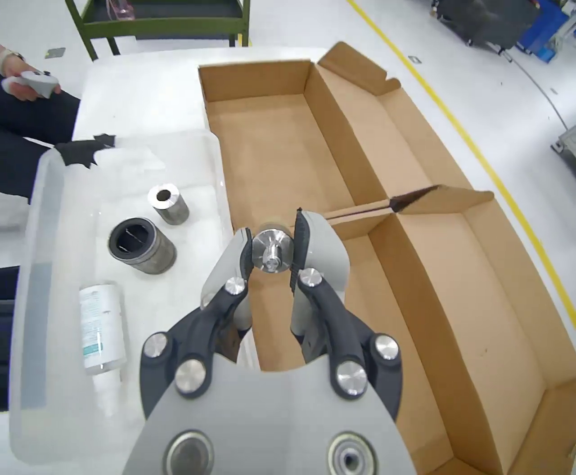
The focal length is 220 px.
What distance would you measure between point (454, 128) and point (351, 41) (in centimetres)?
107.6

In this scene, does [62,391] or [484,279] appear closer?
[62,391]

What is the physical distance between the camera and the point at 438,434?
0.773 feet

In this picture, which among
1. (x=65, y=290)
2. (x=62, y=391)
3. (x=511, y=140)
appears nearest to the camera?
(x=62, y=391)

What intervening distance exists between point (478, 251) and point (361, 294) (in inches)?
8.65

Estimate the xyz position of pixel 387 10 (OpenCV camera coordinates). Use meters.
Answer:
(1.101, -2.248, 2.061)

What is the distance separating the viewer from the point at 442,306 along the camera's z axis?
23.5 cm

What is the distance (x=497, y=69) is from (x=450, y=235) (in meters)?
2.846

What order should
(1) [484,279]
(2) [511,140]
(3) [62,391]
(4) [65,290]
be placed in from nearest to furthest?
(3) [62,391], (4) [65,290], (1) [484,279], (2) [511,140]

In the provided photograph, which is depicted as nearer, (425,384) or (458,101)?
(425,384)

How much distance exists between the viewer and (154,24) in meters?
0.757

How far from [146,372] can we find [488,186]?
170.4 centimetres

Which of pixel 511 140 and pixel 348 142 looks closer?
pixel 348 142

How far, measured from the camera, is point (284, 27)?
5.331ft

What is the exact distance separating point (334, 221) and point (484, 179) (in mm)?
1509

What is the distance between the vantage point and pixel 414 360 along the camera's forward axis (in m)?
0.269

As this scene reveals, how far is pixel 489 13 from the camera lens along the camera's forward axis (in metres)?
1.658

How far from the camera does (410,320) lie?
0.279m

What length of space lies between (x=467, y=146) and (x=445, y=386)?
1.627 metres

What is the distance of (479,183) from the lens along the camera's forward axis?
1.185 m

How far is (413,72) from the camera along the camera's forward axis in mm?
1592

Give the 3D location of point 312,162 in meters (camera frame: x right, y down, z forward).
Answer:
(0.052, -0.113, 0.379)

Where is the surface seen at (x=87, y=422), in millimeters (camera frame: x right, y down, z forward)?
(-213, 215, 206)
